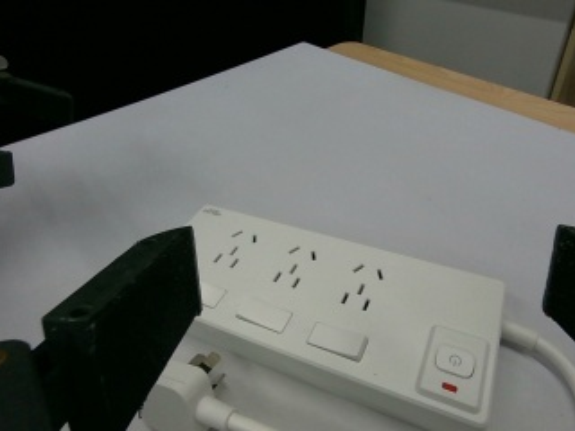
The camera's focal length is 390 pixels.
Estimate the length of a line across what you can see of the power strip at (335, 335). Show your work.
Real span ≈ 8.8 cm
Opposite edges: (322, 388), (359, 244)
Span in pixels = √((359 − 322)² + (388 − 244)²) = 149 px
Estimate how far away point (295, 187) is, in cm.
33.9
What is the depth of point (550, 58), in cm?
124.8
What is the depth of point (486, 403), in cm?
17.3
